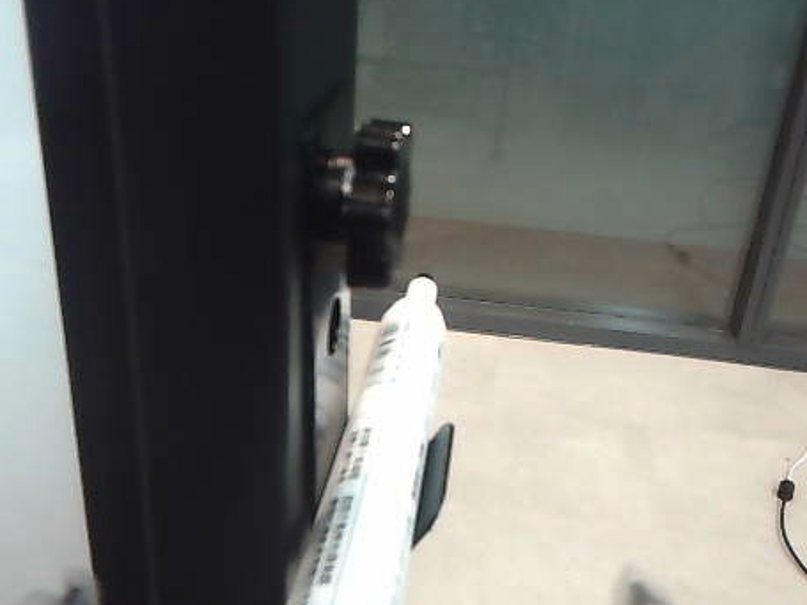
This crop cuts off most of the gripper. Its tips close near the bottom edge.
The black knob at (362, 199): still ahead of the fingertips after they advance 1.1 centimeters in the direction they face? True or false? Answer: True
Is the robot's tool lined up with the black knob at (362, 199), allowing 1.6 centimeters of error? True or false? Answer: False
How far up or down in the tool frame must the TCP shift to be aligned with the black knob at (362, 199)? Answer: Up 4.0 centimeters
